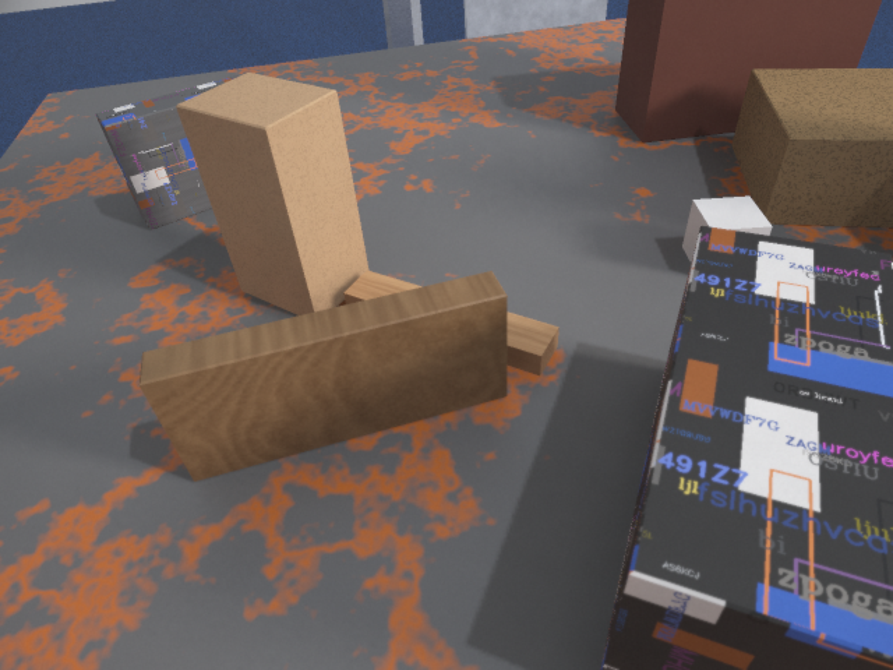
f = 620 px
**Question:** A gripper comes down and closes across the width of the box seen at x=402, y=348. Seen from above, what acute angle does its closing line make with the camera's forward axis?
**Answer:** around 17 deg

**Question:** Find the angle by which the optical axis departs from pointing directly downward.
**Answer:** around 48 deg

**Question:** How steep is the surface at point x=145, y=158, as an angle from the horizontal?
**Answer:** around 90 deg

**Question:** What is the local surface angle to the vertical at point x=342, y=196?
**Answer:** around 0 deg

